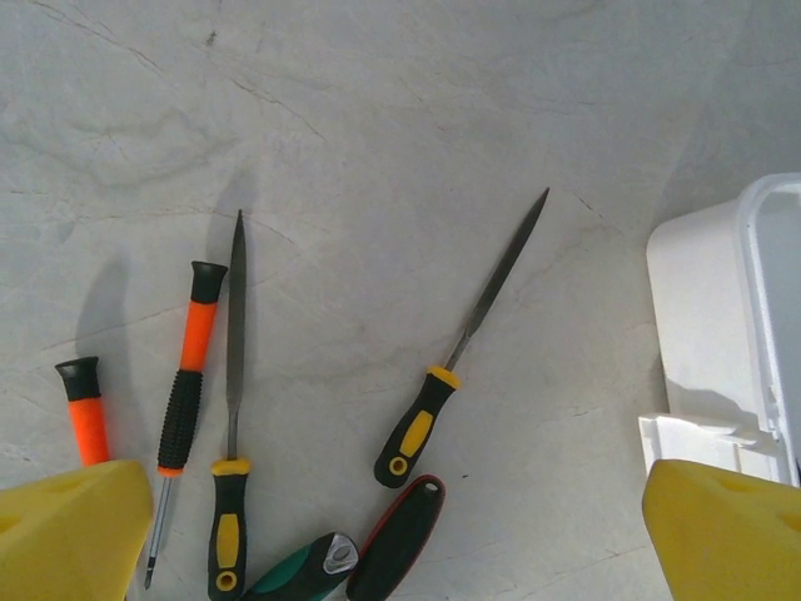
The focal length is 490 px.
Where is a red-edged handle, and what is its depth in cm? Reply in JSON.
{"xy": [398, 540], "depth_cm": 22.5}
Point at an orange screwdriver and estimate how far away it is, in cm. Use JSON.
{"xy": [189, 377], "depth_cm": 21.4}
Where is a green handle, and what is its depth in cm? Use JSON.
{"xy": [294, 570], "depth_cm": 21.4}
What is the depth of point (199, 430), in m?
0.223
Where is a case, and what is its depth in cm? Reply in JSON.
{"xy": [720, 314], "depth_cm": 22.5}
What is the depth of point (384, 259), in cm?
24.6
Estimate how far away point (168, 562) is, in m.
0.218
